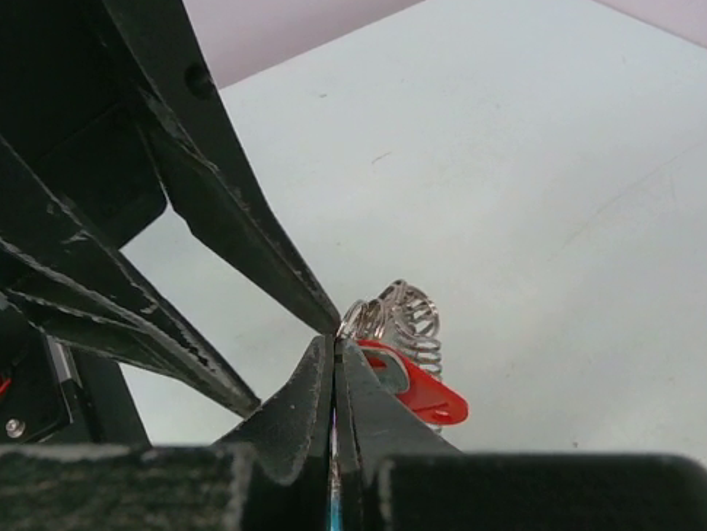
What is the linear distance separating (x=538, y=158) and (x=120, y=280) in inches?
19.58

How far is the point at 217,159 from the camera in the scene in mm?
153

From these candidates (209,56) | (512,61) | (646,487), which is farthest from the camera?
(209,56)

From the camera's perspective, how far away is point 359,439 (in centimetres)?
8.1

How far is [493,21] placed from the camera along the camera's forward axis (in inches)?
29.20

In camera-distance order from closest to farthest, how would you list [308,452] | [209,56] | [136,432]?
[308,452]
[136,432]
[209,56]

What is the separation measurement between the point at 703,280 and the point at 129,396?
0.46 meters

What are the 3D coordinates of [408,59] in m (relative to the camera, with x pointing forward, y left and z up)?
(0.706, -0.067, 0.251)

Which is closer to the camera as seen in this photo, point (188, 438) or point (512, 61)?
point (188, 438)

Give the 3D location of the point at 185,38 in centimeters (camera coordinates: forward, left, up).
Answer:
(14.5, 4.3, 5.8)

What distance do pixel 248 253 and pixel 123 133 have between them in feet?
0.17

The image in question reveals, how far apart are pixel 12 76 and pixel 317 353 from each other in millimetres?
99

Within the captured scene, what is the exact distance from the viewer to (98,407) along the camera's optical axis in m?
0.44

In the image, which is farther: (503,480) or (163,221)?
(163,221)

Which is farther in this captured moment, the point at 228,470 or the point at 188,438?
the point at 188,438

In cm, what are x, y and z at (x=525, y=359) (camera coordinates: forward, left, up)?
(41.9, -12.6, -6.9)

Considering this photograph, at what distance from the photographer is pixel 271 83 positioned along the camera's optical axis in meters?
0.71

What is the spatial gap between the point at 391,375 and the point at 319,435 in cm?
7.5

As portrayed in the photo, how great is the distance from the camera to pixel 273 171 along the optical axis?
597 mm

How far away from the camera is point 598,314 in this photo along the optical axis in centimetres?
43.7

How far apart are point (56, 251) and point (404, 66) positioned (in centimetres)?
62.8

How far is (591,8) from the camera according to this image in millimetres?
733

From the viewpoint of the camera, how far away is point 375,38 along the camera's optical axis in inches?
29.42
